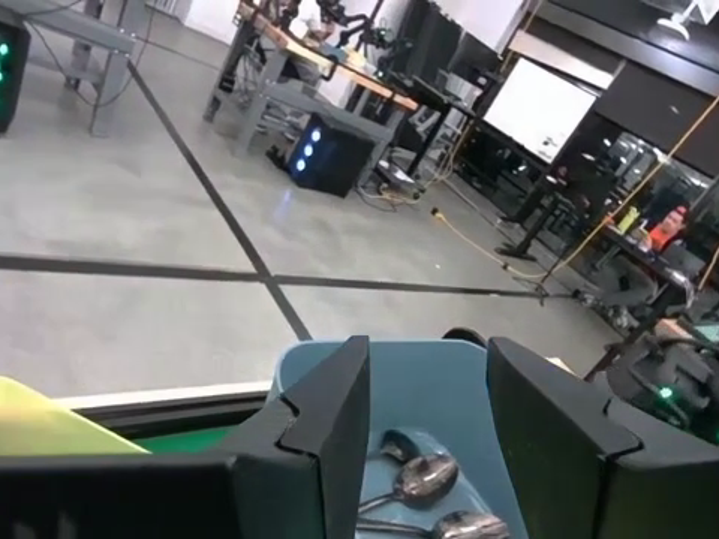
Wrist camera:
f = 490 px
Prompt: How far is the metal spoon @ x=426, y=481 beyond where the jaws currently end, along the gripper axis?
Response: approximately 245 mm

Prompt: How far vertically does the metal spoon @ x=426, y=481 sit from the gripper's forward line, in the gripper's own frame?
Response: 265 mm down

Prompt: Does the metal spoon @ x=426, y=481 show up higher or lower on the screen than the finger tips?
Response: lower

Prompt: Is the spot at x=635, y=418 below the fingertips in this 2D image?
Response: yes

